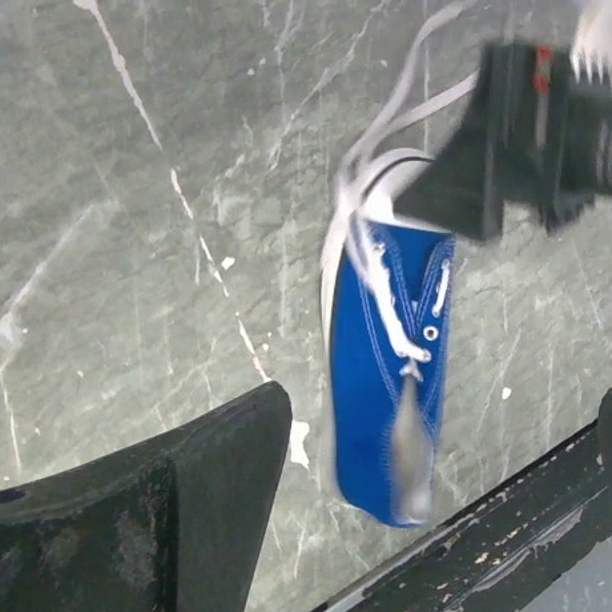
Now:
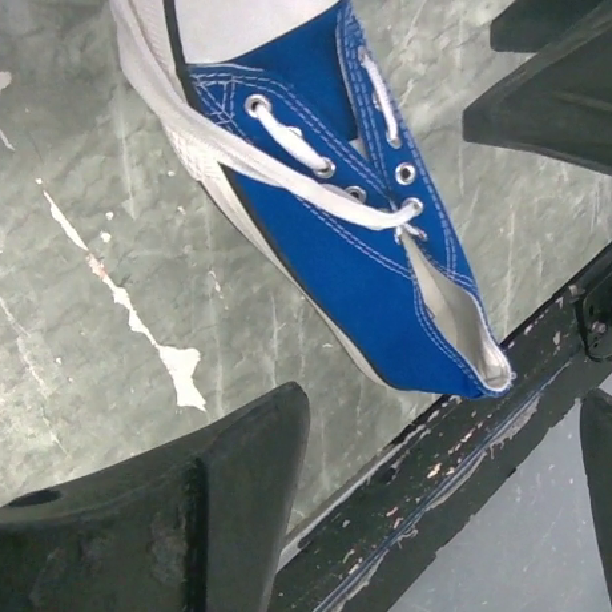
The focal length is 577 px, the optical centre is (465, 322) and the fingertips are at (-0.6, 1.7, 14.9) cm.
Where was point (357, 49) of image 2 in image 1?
[444, 258]
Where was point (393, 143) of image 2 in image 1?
[434, 313]
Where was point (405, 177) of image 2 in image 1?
[429, 335]
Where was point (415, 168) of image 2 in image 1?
[439, 332]
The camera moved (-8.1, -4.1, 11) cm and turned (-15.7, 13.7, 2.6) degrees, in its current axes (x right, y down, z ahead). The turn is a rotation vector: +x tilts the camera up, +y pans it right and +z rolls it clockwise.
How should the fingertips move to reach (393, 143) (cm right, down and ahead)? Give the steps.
Match in image 1: (434, 313)
Lens distortion: small
Corrected for the turn = (434, 313) rotated by (15.7, -13.7, -2.6) degrees = (281, 150)
Shift in x = 281 - 393 = -112 px
Pixels from centre = 281 - 465 = -184 px
Depth = (focal length * move right - pixels from centre * move ahead) / shift = (577 * (-8.1) - (-184) * 11) / (-112) = (-4673.7 - (-2024)) / (-112) = -2649.7 / (-112) = 23.7 cm
Right of the camera = (x - centre x) * depth / focal length = (393 - 465) * 23.7 / 577 = -3.0 cm
Down from the camera = (y - centre y) * depth / focal length = (143 - 322) * 23.7 / 577 = -7.4 cm
Offset = (right, down, depth) - fingertips = (-3.0, -7.4, 23.7) - (-0.6, 1.7, 14.9) = (-2.4, -9.1, 8.8) cm
Between the fingers? no
